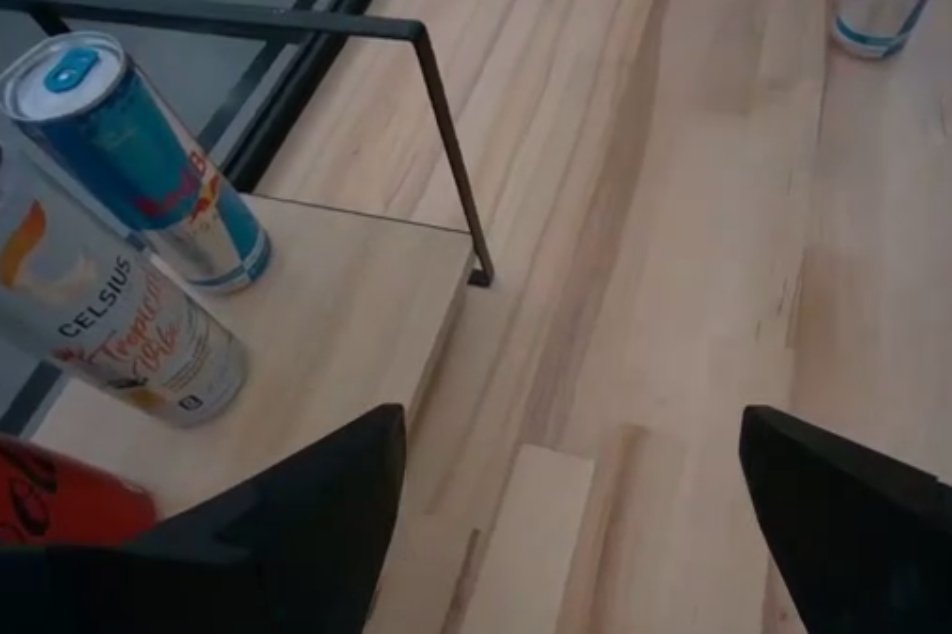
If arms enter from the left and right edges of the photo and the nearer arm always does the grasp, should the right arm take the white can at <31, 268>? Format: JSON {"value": "no"}
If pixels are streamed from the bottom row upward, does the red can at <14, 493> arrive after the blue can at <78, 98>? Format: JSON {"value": "no"}
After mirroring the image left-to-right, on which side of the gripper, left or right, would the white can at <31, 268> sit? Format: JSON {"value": "right"}
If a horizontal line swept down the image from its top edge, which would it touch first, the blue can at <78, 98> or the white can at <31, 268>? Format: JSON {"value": "the blue can"}
